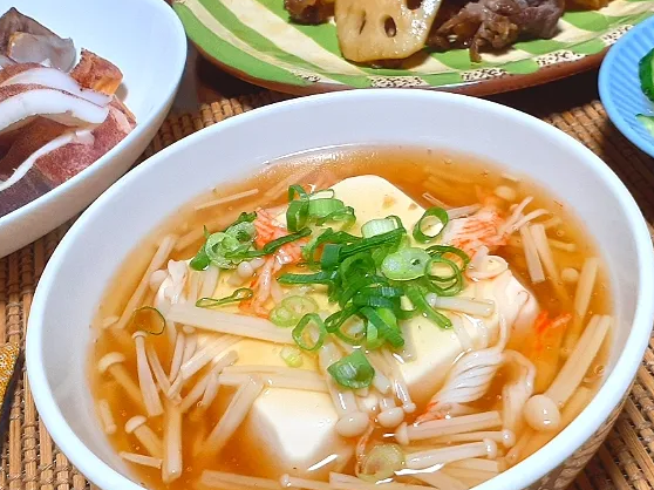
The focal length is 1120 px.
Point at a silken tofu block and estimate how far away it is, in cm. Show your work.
Pixel: (315, 413)
Edges: (261, 469), (505, 272)
Apparent span = √((505 − 261)² + (469 − 272)²) = 314 px
Physical span ≈ 7.0 cm
Depth = focal length × physical span ÷ apparent span = 1120 × 7.0 ÷ 314 = 25.0 cm
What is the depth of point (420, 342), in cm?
25.5
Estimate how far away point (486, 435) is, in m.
0.245
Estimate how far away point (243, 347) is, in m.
0.260
